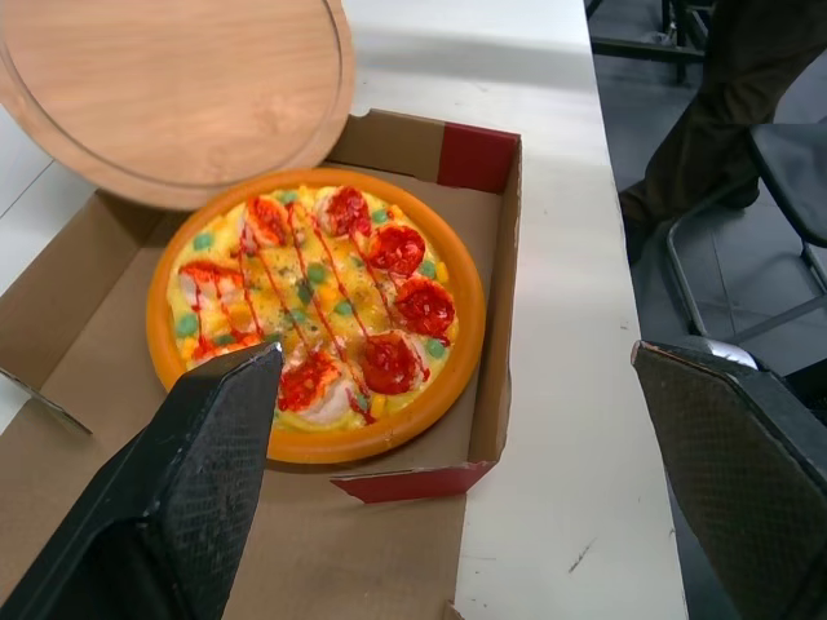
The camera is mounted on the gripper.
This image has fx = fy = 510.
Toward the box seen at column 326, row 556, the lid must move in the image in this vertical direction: down.
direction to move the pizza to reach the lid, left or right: left
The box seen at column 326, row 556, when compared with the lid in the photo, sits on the right.
